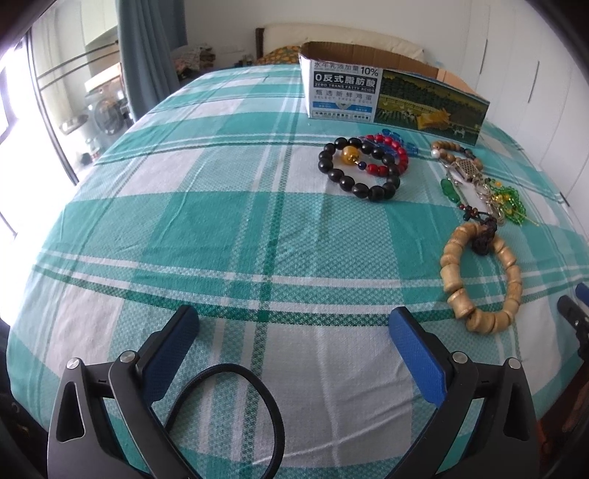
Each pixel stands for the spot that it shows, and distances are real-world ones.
**Please compute the straight-line distance between the spot at 250,184 and the spot at 244,79.**
43 cm

**Work out how far the spot at 326,156 is from the camera's viewpoint.**
19 cm

**Less than 7 cm between the lens and the spot at 338,238? True or false?**
false

